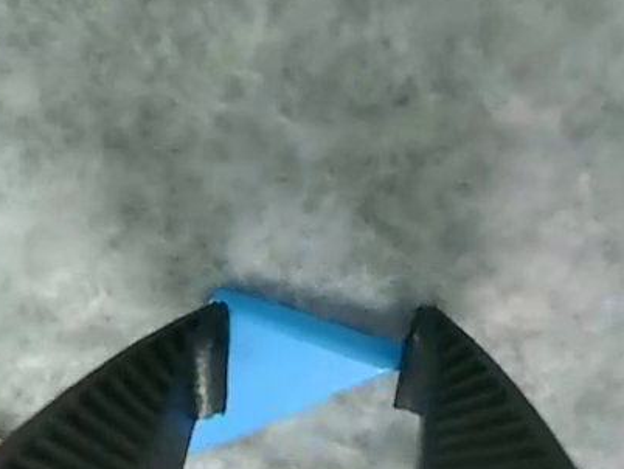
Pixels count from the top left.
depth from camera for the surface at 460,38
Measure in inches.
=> 3.8 in
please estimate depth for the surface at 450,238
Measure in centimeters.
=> 11.2 cm
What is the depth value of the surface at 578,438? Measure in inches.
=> 5.0 in
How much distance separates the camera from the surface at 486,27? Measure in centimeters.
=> 9.7 cm
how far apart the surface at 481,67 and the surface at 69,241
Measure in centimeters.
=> 7.3 cm
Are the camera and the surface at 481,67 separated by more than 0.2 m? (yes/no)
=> no
